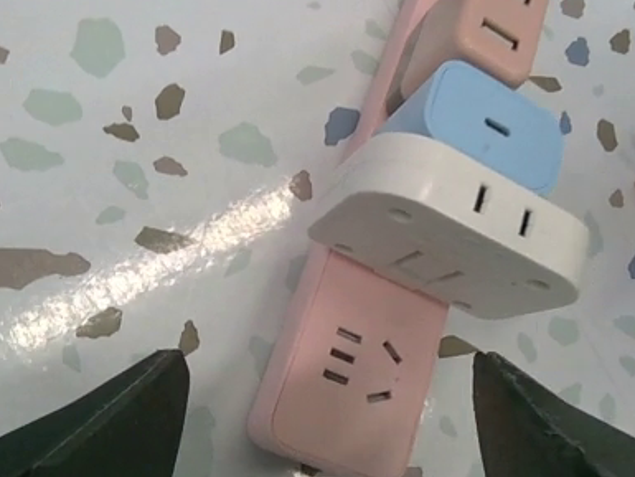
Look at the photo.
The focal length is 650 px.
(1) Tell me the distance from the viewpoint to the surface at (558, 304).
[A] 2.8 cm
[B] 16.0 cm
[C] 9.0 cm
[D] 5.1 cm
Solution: B
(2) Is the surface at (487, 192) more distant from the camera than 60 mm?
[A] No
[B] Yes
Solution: B
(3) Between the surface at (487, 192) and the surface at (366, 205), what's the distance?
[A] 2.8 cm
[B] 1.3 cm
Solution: A
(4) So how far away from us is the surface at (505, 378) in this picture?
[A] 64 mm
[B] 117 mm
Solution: B
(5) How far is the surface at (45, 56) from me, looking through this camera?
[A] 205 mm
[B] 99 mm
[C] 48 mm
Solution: A
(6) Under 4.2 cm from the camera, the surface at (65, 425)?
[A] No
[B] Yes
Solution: A
